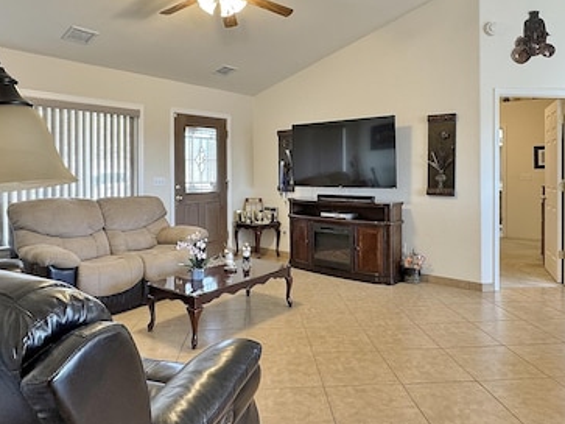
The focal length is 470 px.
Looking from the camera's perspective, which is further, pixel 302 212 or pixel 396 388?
pixel 302 212

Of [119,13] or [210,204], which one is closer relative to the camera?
[119,13]

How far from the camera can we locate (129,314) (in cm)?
421

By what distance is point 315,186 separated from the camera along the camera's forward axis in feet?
19.7

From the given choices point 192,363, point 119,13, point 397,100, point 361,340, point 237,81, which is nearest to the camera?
point 192,363

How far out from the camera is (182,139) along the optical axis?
6.17 meters

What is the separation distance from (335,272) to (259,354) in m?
3.92

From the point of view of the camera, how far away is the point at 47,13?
12.8 ft

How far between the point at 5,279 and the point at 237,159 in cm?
592

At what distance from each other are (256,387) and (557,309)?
3556 millimetres

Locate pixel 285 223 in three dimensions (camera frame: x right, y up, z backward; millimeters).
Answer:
(44, -147, -6776)

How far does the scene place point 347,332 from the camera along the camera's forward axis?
12.0 feet

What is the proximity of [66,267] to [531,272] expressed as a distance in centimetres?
505

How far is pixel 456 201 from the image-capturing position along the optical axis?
4.93 metres

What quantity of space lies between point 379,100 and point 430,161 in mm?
987

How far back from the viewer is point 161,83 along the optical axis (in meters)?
5.84

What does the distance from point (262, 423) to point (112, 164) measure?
3.95 m

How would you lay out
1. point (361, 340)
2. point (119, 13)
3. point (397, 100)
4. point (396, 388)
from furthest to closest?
point (397, 100), point (119, 13), point (361, 340), point (396, 388)

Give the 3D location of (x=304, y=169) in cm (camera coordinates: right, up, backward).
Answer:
(28, 57, -605)

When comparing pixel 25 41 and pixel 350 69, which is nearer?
pixel 25 41

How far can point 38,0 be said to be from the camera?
3712 millimetres

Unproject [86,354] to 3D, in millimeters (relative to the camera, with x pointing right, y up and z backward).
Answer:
(-387, -277, -947)

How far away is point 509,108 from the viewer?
795cm
